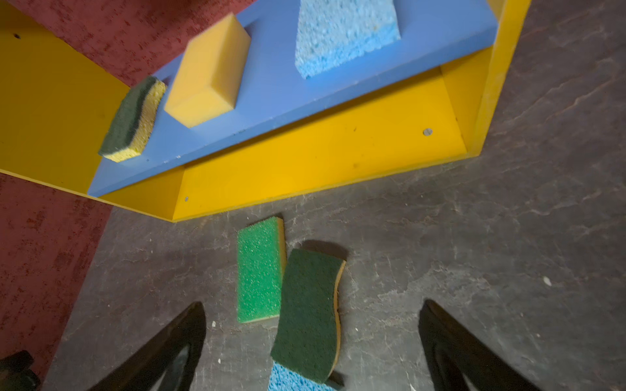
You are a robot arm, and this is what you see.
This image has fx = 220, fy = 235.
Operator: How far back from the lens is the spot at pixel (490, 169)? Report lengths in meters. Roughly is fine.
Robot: 0.22 meters
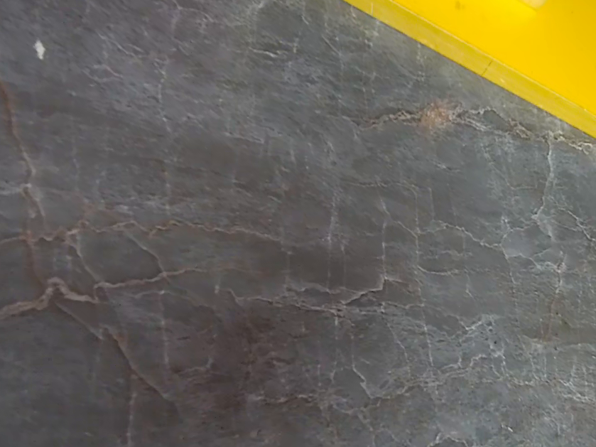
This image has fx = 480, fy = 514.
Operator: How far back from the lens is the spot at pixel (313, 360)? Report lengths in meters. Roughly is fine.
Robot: 0.17 meters
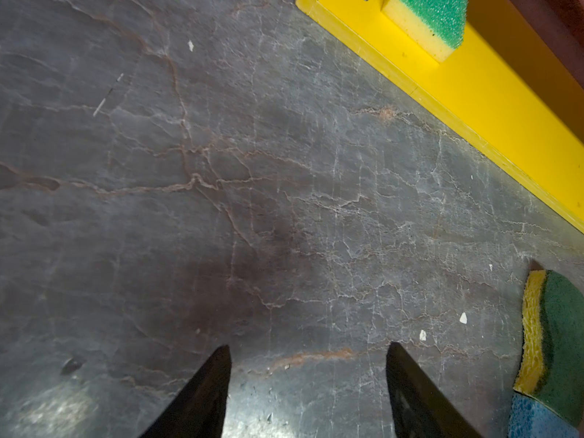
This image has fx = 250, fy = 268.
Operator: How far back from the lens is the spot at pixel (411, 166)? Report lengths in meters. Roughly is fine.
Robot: 0.20 meters
